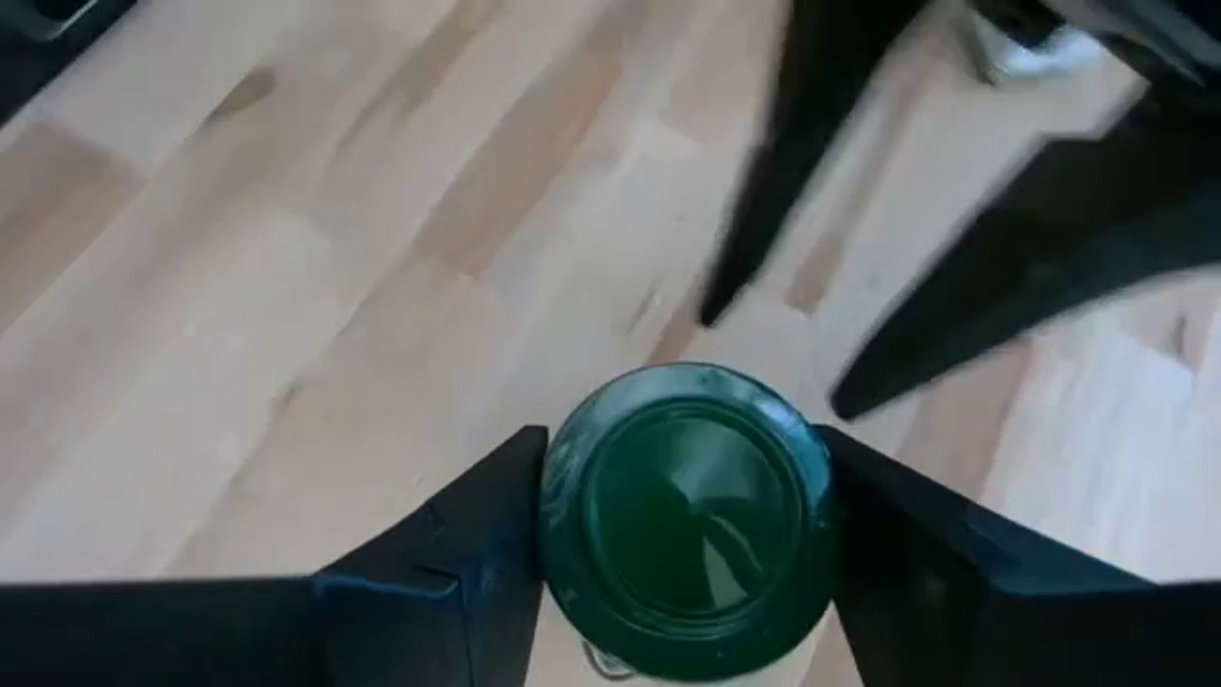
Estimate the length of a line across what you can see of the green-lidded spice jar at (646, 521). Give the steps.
Actual size ≈ 4.0 cm
Opposite edges: (540, 521), (832, 521)
Size in the image = 832 − 540 = 292 px
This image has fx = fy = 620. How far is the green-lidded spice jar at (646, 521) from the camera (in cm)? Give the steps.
Depth = focal length × actual size / size in the image = 620 × 4.0 / 292 = 8.5 cm
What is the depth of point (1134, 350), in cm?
22.1
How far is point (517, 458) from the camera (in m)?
0.09
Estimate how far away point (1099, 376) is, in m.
0.22
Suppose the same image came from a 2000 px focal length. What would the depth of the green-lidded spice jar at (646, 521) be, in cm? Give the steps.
Depth = focal length × actual size / size in the image = 2000 × 4.0 / 292 = 27.4 cm
